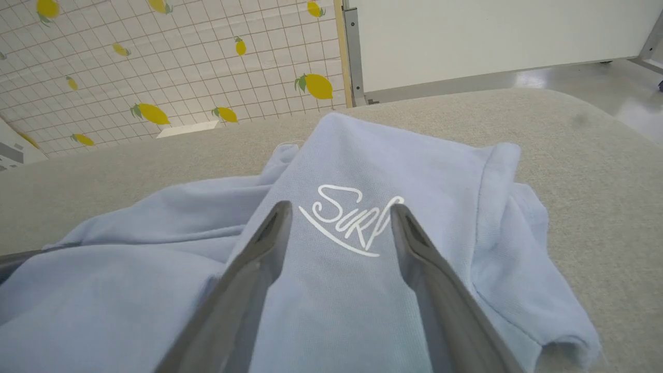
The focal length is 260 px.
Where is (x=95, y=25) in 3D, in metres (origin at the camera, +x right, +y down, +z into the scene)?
(-0.674, -0.459, 0.686)

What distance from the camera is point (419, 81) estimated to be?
1014mm

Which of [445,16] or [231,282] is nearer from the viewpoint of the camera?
[231,282]

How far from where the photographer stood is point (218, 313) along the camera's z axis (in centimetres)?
6.1

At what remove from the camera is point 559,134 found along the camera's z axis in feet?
0.88

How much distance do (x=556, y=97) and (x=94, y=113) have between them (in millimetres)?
1279

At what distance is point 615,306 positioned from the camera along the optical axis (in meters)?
0.15

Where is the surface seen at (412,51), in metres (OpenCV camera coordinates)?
(0.295, -0.497, 0.936)

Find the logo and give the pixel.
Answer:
(346,220)

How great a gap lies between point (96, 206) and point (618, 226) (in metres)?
0.49

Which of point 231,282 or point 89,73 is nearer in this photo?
point 231,282

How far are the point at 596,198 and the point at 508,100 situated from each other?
0.591 ft

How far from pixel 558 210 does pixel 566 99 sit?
0.768ft

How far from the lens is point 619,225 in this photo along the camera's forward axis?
183 mm

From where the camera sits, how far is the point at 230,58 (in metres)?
0.77

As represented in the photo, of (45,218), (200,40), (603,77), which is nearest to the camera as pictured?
(45,218)

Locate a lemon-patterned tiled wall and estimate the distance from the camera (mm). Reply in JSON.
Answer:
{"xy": [171, 67], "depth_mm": 780}

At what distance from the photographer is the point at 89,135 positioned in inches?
37.06

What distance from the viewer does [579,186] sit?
0.699ft
